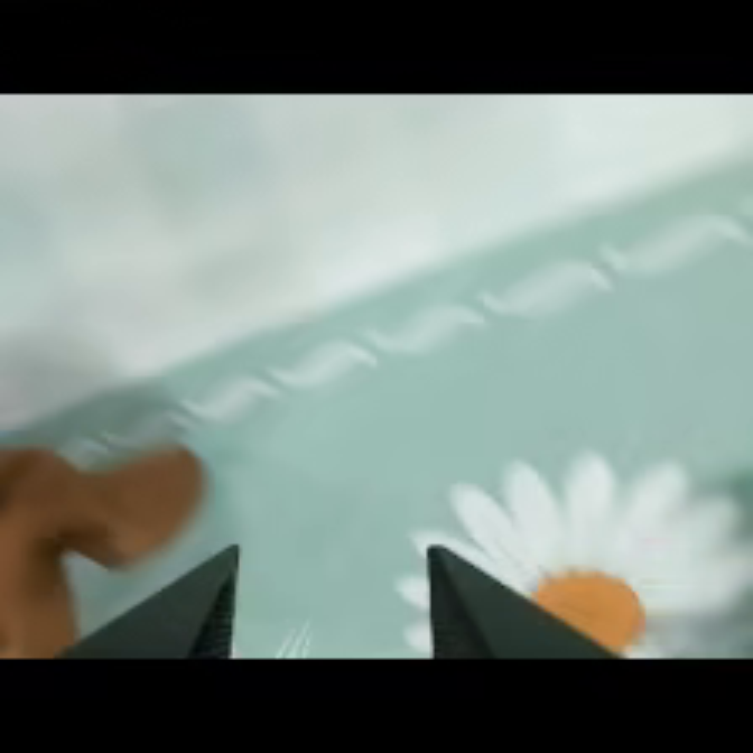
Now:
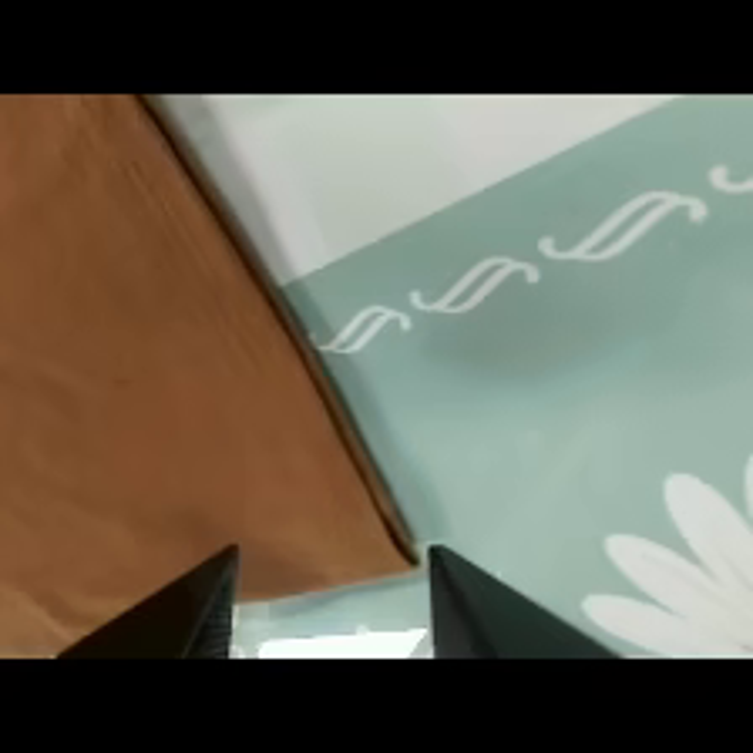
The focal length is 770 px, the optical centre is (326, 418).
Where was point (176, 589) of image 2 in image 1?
on the gripper
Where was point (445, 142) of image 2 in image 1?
[312, 241]
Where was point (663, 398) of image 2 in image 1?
[469, 420]
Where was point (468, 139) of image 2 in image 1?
[329, 240]
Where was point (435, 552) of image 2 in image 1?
on the gripper
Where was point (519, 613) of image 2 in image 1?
on the gripper
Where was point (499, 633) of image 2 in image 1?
on the gripper
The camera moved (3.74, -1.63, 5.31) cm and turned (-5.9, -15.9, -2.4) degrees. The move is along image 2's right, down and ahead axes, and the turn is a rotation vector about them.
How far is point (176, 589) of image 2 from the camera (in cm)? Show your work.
Match in image 1: it moves with the camera, so can't triangulate
Depth ~ 16.2 cm
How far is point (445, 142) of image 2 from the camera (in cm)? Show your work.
Match in image 1: (312, 241)
Lens distortion: small
With the camera's turn undone = (312, 241) rotated by (5.9, 15.9, 2.4) degrees = (543, 151)
Disparity in x = 543 - 445 = 98 px
Pixels from centre = 543 - 326 = 217 px
Depth = (focal length * move right - pixels from centre * move ahead) / disparity = (770 * 3.74 - 217 * 5.31) / 98 = (2879.8 - 1152.27) / 98 = 1727.53 / 98 = 17.6 cm
